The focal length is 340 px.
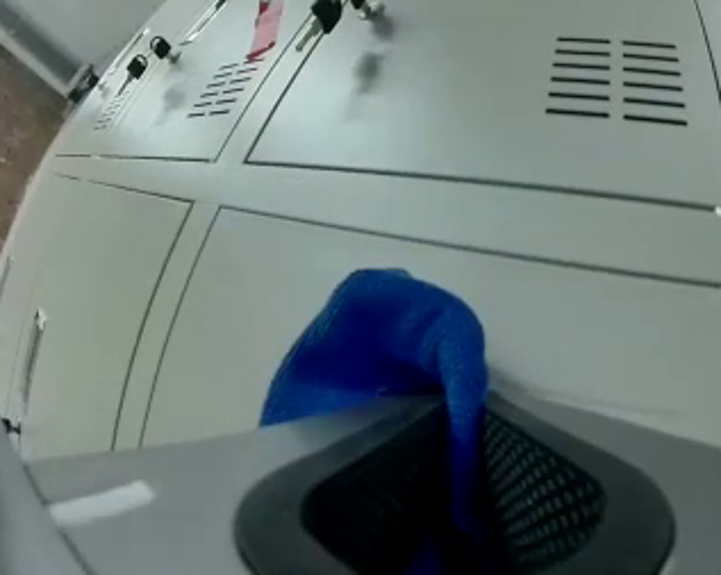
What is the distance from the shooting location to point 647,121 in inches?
4.00

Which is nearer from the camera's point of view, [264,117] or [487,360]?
[487,360]

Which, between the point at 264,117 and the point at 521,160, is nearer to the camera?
the point at 521,160

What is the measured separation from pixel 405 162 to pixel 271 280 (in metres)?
0.087

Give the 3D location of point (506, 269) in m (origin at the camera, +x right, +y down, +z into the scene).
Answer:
(0.054, -0.006, 0.120)

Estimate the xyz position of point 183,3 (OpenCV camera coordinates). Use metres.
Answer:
(-0.343, -0.461, 0.475)

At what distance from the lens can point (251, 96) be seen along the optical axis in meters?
0.239

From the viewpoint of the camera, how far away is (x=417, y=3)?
0.627 ft

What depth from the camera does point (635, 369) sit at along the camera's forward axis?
9.0 cm

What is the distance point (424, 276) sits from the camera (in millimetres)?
136

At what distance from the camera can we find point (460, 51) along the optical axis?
0.160 metres

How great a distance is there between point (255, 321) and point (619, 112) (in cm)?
19.6

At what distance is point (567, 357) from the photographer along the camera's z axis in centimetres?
10.2

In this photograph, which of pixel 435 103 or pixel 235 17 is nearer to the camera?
pixel 435 103

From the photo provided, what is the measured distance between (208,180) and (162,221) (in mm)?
47

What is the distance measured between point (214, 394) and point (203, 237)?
9.2cm

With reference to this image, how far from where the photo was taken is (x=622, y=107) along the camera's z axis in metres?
0.108
